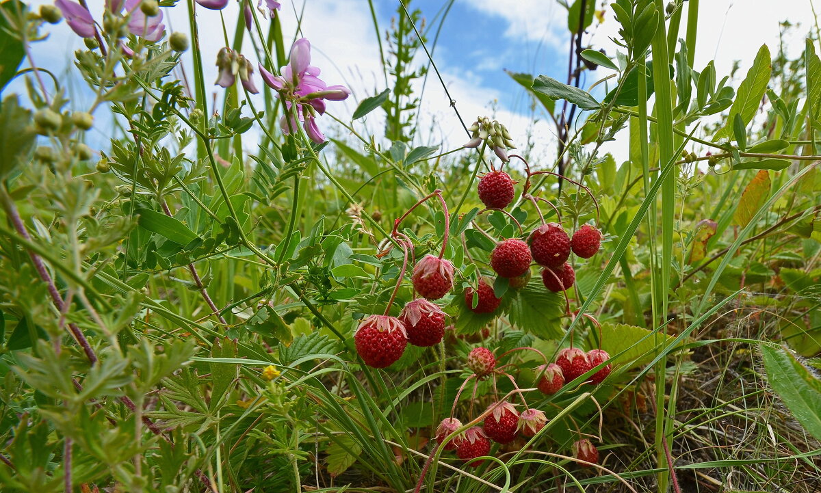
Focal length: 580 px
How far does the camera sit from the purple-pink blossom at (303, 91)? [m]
0.155m
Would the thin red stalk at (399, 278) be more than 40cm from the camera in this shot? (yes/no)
no
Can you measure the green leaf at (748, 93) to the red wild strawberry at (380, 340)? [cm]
15.5cm
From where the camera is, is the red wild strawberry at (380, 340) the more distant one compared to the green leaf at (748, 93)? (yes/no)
no
